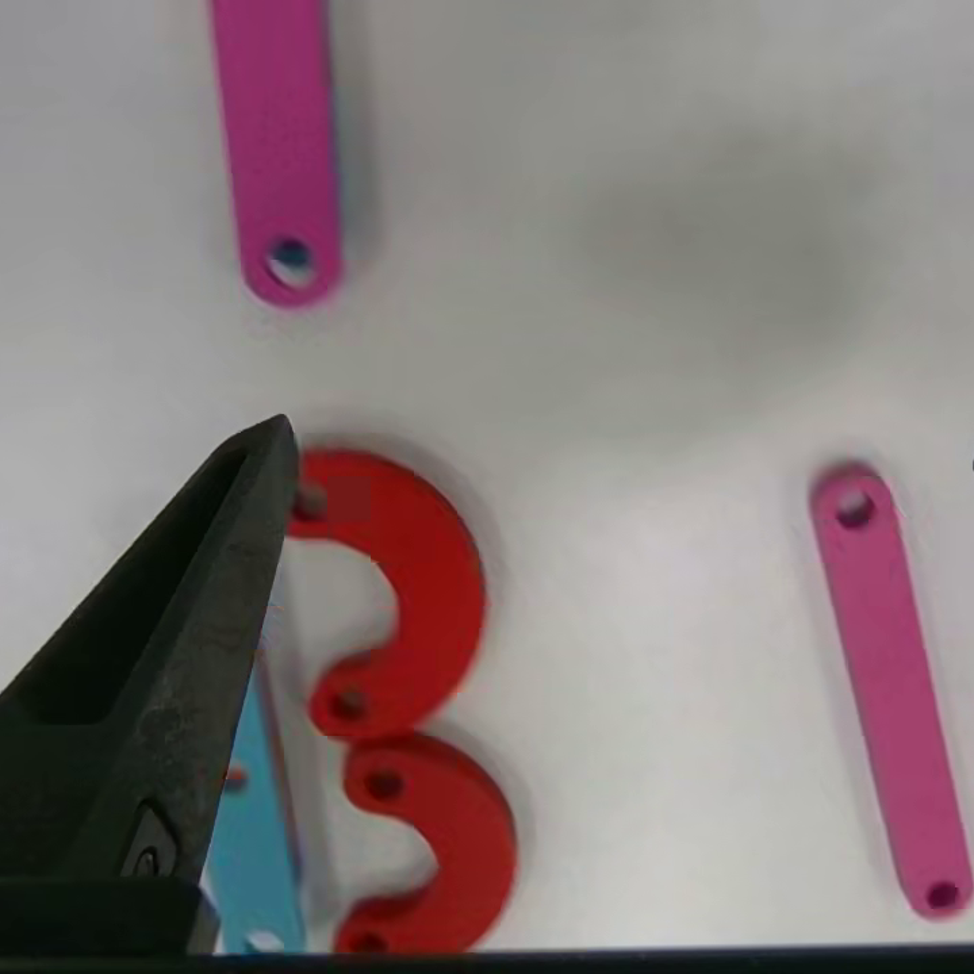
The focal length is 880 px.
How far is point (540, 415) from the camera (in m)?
0.192
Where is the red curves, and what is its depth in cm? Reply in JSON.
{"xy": [406, 582], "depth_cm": 19.4}
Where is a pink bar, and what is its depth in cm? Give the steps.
Position in the image: (892, 691)
Opposite edges: (854, 700), (932, 682)
Apparent span = √((932 - 854)² + (700 - 682)²) = 80 px
True span ≈ 1.8 cm
Depth = focal length · true span / apparent span = 880 · 1.8 / 80 = 19.8 cm
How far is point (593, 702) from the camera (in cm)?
21.3
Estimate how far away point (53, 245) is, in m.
0.179
